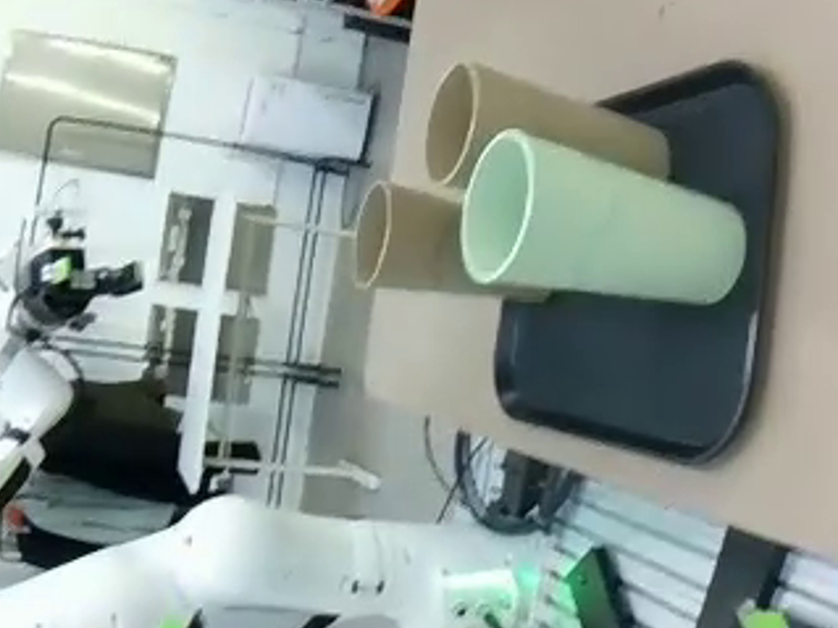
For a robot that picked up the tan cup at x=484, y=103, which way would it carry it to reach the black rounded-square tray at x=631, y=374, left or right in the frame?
right
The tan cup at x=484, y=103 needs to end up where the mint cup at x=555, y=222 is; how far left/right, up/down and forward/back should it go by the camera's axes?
right 0.031 m; down 0.088 m; back 0.078 m
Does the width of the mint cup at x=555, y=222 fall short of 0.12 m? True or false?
true
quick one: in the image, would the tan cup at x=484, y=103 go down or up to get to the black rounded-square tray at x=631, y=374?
down
